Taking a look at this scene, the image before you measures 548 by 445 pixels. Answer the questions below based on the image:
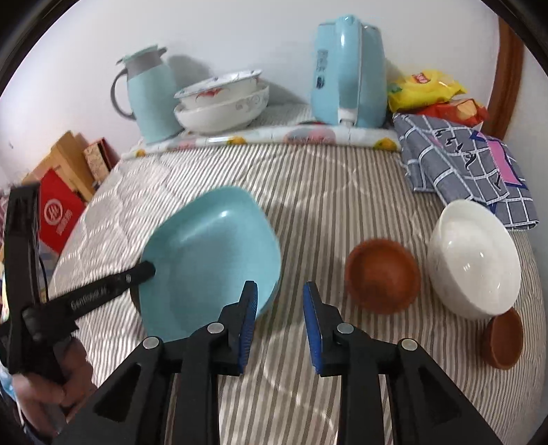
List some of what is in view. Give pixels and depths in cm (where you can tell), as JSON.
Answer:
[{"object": "striped bed cover", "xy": [328, 191], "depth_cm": 26.6}, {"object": "white bowl", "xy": [474, 264]}, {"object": "teal kettle", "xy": [348, 73], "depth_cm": 21.7}, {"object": "red box", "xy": [58, 214]}, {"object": "checked cloth", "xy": [463, 163]}, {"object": "teal thermos jug", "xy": [150, 97], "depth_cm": 35.3}]

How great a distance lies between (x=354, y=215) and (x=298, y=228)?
6.8 centimetres

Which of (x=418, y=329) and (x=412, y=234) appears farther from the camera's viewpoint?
(x=412, y=234)

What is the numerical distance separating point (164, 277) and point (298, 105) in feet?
1.468

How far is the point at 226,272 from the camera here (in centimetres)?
19.1

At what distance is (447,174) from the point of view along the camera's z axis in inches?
7.37

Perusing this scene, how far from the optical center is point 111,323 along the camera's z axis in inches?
7.59

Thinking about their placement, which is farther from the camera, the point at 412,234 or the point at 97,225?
the point at 97,225

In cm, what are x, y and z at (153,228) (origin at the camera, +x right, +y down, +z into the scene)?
(-17.5, 0.7, 27.6)

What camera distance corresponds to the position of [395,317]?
0.529 feet

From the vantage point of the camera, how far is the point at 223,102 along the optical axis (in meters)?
0.303

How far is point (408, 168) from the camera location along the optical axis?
253 millimetres

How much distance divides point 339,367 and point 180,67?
0.623m

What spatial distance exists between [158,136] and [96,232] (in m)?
0.259

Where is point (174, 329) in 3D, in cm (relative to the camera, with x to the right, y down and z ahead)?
(-9.0, 9.5, 15.9)

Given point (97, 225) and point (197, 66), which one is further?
point (197, 66)

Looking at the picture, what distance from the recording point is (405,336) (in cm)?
14.8

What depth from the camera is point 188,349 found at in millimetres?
61
